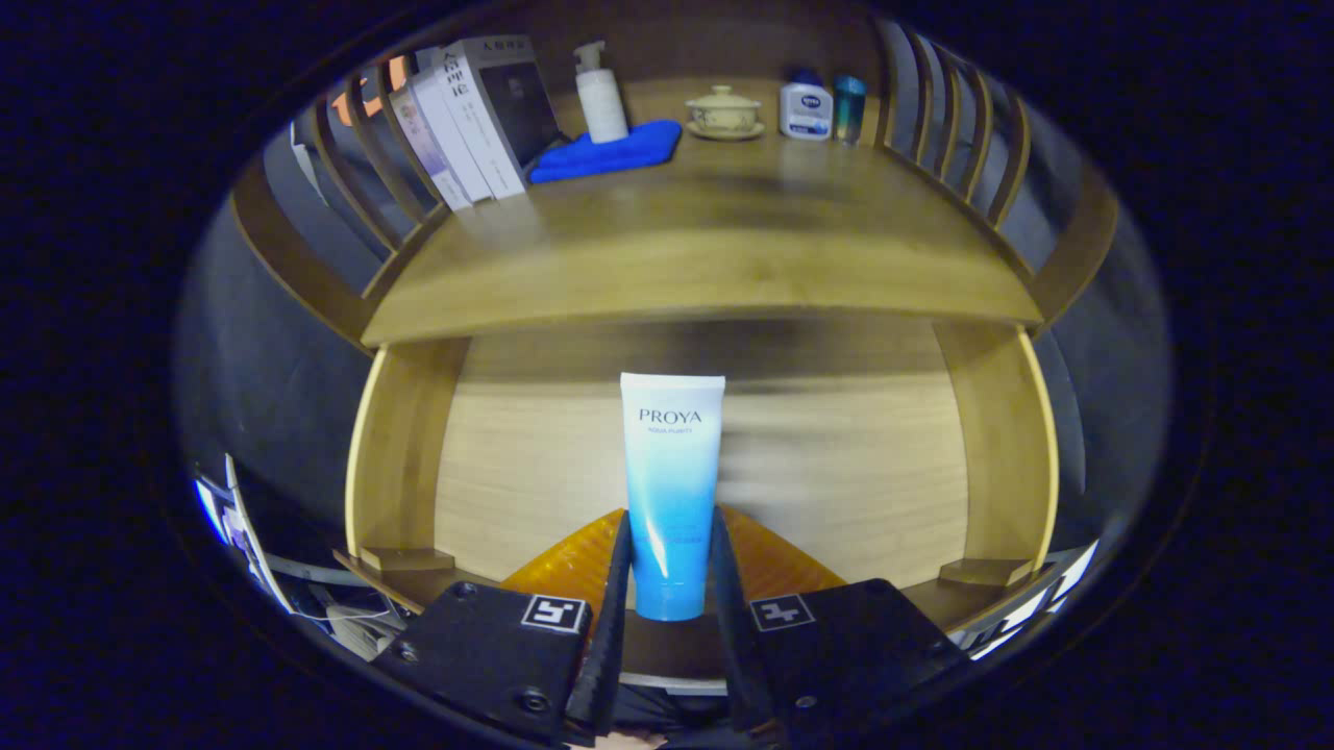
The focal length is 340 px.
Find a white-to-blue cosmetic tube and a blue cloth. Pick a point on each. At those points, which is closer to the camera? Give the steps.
White-to-blue cosmetic tube: pixel (673, 402), depth ≈ 11.6 cm
Blue cloth: pixel (581, 159), depth ≈ 24.1 cm
Comparison: 11.6 < 24.1
Closer: white-to-blue cosmetic tube
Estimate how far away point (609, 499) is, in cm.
23.1
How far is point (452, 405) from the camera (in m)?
0.285
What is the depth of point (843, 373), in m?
0.254
